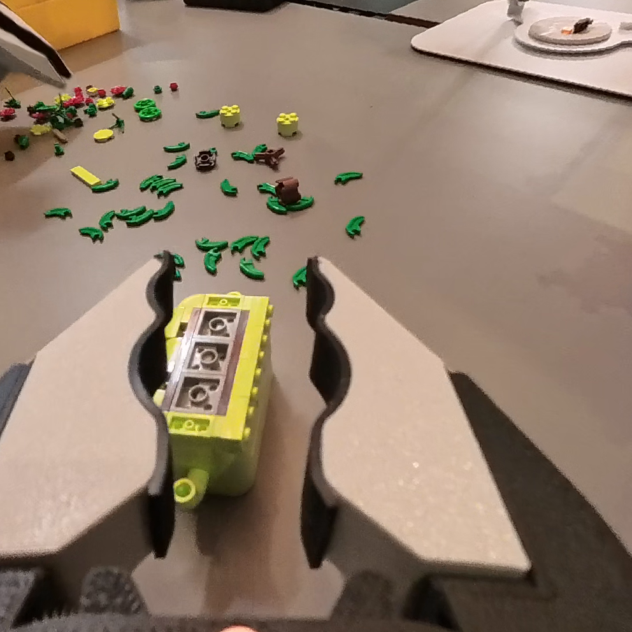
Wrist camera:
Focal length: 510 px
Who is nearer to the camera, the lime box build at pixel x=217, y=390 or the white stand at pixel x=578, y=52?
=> the lime box build
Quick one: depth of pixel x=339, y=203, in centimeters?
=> around 31.8 centimeters
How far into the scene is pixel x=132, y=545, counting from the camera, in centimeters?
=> around 6.8 centimeters
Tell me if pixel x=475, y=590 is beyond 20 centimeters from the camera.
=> no
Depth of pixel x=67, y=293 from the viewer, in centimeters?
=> around 26.1 centimeters
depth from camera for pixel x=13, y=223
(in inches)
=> around 12.1 inches
